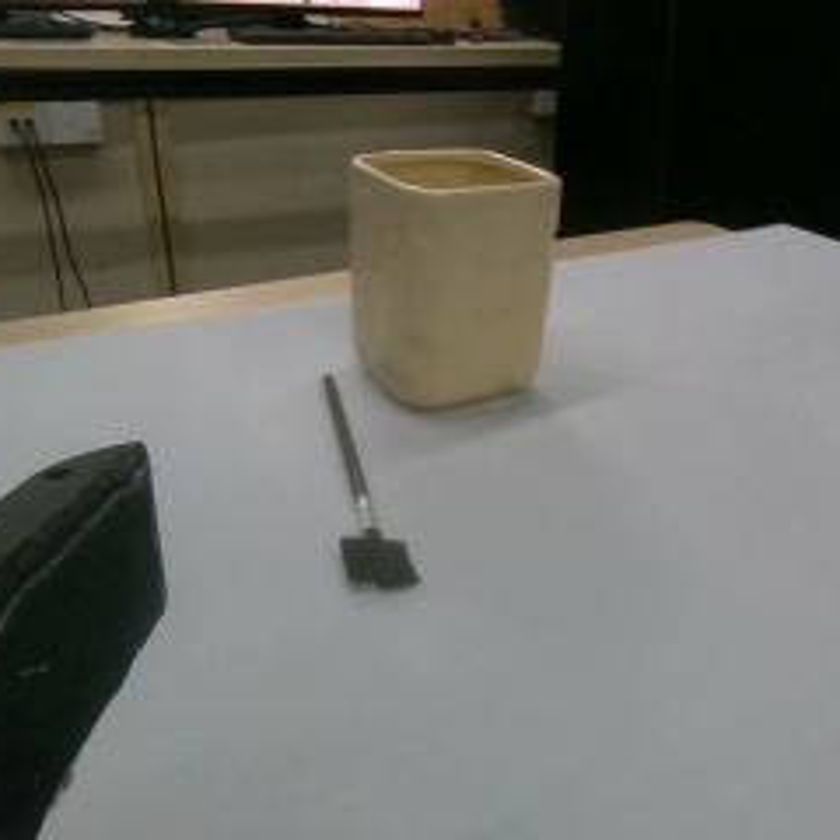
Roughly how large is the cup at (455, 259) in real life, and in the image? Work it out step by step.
True size ≈ 13.5 cm
Opposite edges: (455, 148), (455, 404)
Size in the image = 404 - 148 = 256 px
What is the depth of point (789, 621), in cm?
25.6
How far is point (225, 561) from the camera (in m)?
0.27
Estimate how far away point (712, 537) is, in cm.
29.5
